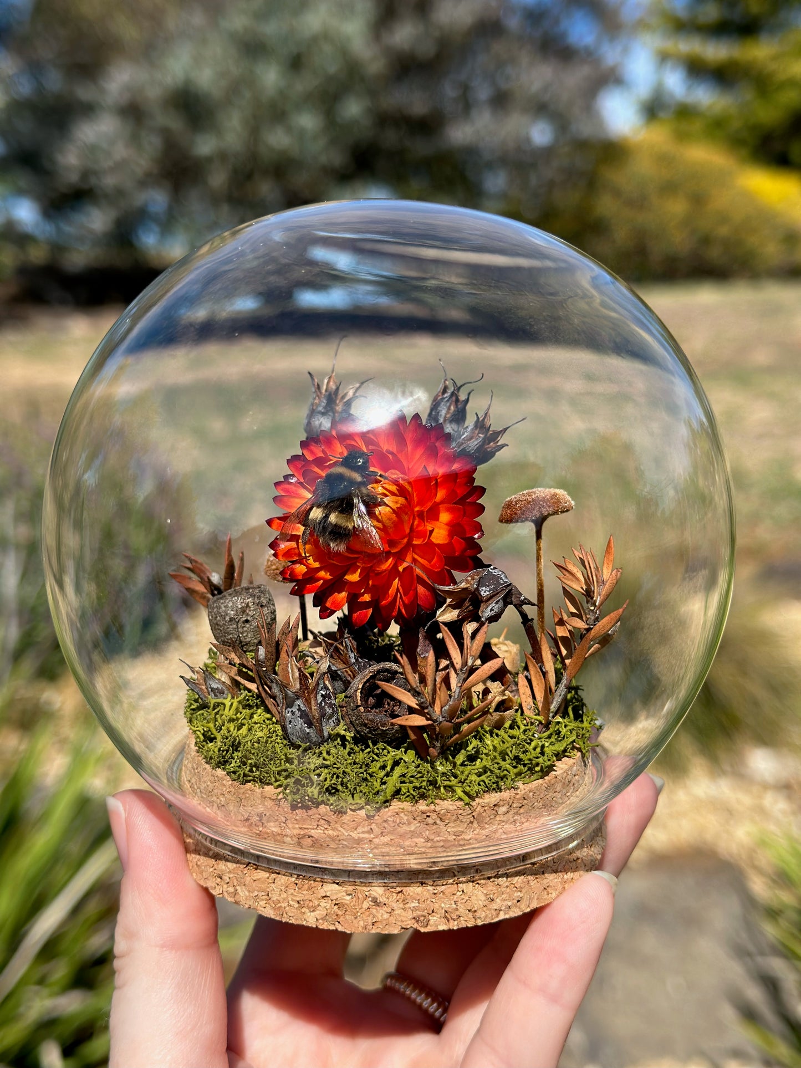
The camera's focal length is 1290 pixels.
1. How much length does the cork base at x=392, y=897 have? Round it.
Around 7 centimetres.
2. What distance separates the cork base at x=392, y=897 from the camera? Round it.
Around 23 centimetres.
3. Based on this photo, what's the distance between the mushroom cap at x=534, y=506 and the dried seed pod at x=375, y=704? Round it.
Around 5 centimetres.
